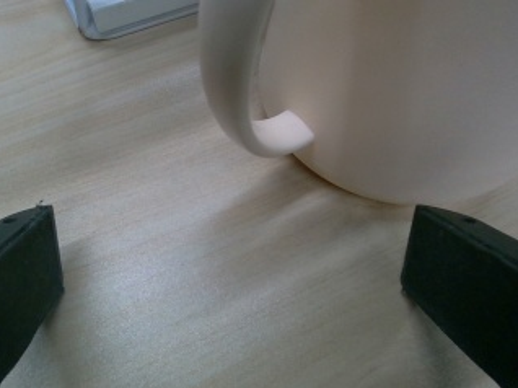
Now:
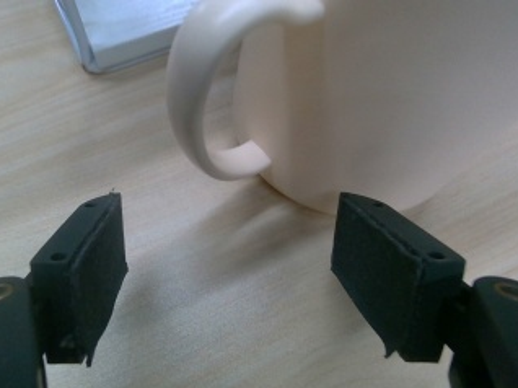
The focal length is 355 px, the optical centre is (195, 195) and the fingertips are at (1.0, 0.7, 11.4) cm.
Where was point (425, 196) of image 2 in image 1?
[493, 187]
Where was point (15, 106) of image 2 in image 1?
out of view
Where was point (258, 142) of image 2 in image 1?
[298, 112]
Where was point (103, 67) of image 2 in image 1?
[104, 31]
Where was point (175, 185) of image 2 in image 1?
[190, 167]
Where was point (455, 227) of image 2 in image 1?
out of view
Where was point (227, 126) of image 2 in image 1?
[255, 97]
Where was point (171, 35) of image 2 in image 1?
out of view
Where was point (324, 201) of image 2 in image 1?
[381, 192]
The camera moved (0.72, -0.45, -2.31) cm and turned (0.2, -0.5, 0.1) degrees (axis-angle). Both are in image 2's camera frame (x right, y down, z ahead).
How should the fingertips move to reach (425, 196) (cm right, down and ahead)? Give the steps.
In image 1: (493, 187)
Lens distortion: small
Without the rotation = (493, 187) rotated by (-0.2, 0.5, -0.1) degrees = (498, 188)
Parallax in x = 498 - 425 = 73 px
Pixels from centre = 498 - 195 = 303 px
Depth = (focal length * move right - pixels from centre * move ahead) / parallax = (355 * 0.72 - 303 * (-2.31)) / 73 = (255.6 - (-699.93)) / 73 = 955.53 / 73 = 13.1 cm
Right of the camera = (x - centre x) * depth / focal length = (425 - 195) * 13.1 / 355 = 8.5 cm
Down from the camera = (y - centre y) * depth / focal length = (196 - 195) * 13.1 / 355 = 0.0 cm
Offset = (right, down, depth) - fingertips = (8.5, 0.0, 13.1) - (1.0, 0.7, 11.4) = (7.5, -0.7, 1.7) cm
Between the fingers? no
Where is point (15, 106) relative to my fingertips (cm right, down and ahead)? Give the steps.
In image 1: out of view, so can't triangulate
Depth ~ 15.4 cm
Right of the camera = (x - centre x) * depth / focal length = (15 - 195) * 15.4 / 355 = -7.8 cm
Down from the camera = (y - centre y) * depth / focal length = (106 - 195) * 15.4 / 355 = -3.9 cm
Offset = (right, down, depth) - fingertips = (-7.8, -3.9, 15.4) - (1.0, 0.7, 11.4) = (-8.8, -4.6, 4.0) cm
Between the fingers? no
